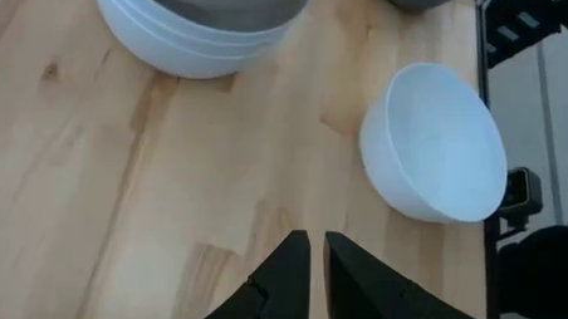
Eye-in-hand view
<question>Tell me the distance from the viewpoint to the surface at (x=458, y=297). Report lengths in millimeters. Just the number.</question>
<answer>402</answer>
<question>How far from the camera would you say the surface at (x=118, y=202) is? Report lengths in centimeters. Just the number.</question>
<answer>27.6</answer>
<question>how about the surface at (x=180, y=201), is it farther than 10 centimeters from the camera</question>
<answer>Yes.</answer>
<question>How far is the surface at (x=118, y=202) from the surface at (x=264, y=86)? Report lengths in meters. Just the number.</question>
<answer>0.165</answer>
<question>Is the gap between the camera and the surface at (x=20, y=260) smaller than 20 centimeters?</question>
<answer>No.</answer>
